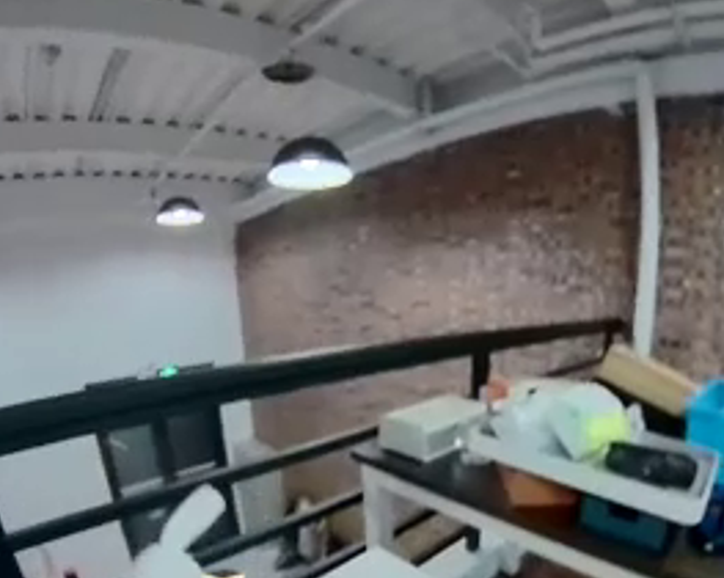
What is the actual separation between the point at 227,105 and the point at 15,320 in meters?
3.62

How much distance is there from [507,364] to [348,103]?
281.6 cm

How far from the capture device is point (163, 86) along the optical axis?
3365mm

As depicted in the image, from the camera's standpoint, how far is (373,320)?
13.669 ft

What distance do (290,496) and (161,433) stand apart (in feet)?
7.11

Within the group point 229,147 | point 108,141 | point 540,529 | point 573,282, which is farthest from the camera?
point 229,147

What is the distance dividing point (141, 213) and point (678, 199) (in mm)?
5854

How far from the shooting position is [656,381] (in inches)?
31.71

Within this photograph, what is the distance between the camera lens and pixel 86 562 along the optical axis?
4002mm

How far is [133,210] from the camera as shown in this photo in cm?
543.8

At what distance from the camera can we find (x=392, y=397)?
3944 millimetres

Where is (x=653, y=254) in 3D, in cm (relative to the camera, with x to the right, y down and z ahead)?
(164.6, -28.8, 215.8)

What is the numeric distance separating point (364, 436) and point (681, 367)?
7.079ft

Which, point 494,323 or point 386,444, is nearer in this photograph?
point 386,444

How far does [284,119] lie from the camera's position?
4.38m

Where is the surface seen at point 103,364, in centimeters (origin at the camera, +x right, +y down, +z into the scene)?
(-347.0, 82.8, 502.9)

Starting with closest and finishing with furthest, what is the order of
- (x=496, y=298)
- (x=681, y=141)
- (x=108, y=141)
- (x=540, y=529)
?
(x=540, y=529)
(x=681, y=141)
(x=496, y=298)
(x=108, y=141)

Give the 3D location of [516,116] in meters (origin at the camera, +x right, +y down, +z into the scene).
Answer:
(1.084, -1.289, 2.997)

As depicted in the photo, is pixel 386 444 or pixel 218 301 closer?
pixel 386 444

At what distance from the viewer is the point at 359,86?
3.23 m

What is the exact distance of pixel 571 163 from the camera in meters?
2.71

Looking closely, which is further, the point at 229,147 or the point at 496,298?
the point at 229,147

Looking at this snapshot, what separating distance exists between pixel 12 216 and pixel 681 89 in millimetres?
6422
